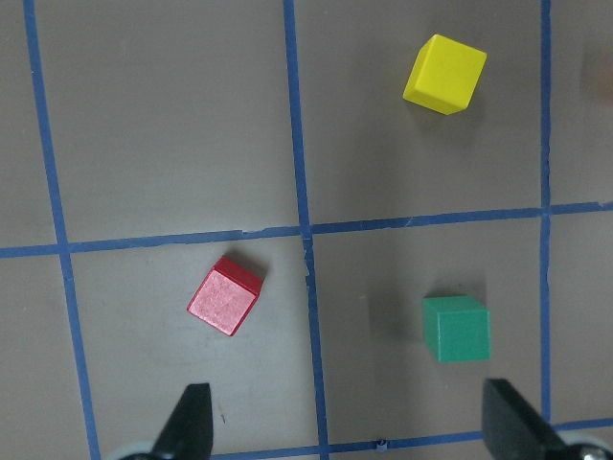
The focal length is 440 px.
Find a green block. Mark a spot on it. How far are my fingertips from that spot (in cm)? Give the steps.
Where the fingertips would meet: pixel (343, 391), depth ≈ 16.0 cm
Green block: pixel (456, 321), depth ≈ 40.5 cm
Forward = object depth - fingertip depth = 40.5 - 16.0 = 24.5 cm
Right of the fingertips ≈ 12.2 cm
Down from the fingertips ≈ 2.4 cm
Total distance = sqrt(forward^2 + right^2 + down^2) = sqrt(24.5^2 + 12.2^2 + 2.4^2) = 27.5 cm
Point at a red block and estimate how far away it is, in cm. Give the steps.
Position in the image: (222, 302)
Edges: (208, 323), (243, 268)
Span in the image = sqrt((243 - 208)^2 + (323 - 268)^2) = 65 px
Physical span ≈ 6.2 cm
Depth = focal length * physical span / span in the image = 440 * 6.2 / 65 = 42.0 cm
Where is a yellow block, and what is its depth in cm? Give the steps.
Position in the image: (447, 67)
Edges: (415, 64), (474, 87)
Span in the image = sqrt((474 - 415)^2 + (87 - 64)^2) = 63 px
Physical span ≈ 5.5 cm
Depth = focal length * physical span / span in the image = 440 * 5.5 / 63 = 38.4 cm
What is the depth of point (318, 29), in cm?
41.5
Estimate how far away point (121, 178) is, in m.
0.428
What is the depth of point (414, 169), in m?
0.436
